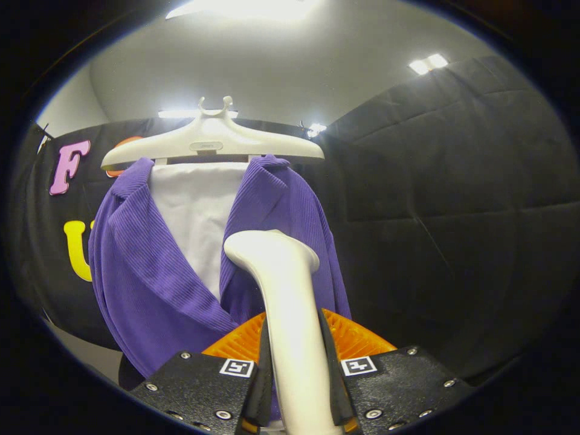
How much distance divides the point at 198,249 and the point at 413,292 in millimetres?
621

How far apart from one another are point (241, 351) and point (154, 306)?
16.9 cm

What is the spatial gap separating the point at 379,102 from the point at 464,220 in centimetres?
65.1

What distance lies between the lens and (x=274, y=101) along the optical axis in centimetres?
217.4

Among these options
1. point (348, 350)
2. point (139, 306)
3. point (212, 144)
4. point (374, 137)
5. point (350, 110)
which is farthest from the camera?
point (350, 110)

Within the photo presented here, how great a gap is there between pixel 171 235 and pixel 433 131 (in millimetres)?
732

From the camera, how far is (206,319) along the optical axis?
172mm

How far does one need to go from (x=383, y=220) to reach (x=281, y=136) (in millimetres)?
516

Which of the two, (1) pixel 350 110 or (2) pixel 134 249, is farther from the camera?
(1) pixel 350 110

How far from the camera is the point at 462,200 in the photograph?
38.4cm

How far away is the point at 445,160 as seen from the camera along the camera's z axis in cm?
42.7

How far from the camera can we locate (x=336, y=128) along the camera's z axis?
0.95 meters

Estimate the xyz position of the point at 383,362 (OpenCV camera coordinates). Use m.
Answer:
(0.039, 0.069, 0.053)

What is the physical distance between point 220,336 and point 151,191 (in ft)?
0.72

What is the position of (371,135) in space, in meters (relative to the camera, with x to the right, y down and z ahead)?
(0.340, -0.400, 0.719)

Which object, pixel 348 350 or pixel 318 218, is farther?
pixel 318 218

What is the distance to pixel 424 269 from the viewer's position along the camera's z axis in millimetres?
481

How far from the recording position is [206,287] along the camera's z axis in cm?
20.5

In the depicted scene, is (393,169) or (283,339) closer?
(283,339)

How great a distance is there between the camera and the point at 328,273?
0.27 m

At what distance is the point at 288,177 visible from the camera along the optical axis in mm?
277

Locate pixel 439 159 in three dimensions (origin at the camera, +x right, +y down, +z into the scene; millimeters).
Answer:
(447, -209, 447)

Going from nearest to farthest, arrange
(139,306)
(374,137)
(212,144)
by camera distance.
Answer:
(139,306)
(212,144)
(374,137)
